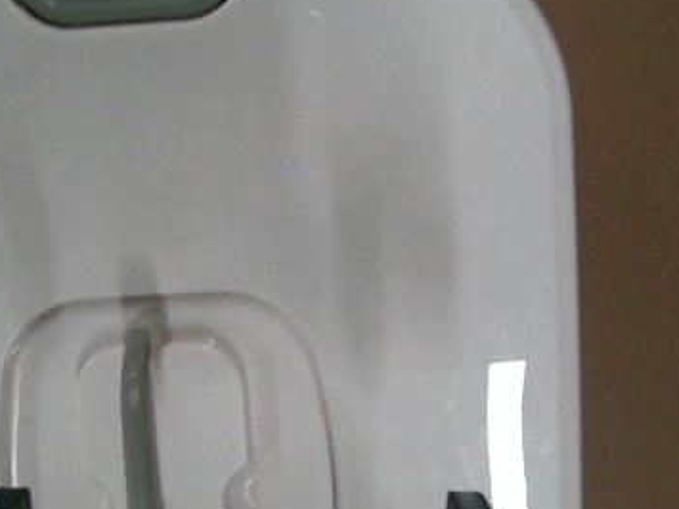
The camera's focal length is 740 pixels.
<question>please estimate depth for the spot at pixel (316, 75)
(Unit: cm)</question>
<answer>19.5 cm</answer>
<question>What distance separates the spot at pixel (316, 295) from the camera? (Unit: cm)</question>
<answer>20.5 cm</answer>
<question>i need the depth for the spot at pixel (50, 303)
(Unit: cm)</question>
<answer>20.3 cm</answer>
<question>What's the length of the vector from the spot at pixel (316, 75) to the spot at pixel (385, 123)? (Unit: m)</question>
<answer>0.022 m</answer>
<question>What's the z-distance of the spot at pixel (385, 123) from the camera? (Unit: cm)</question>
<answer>19.8 cm</answer>
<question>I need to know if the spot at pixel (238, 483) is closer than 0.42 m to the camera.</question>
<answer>yes</answer>
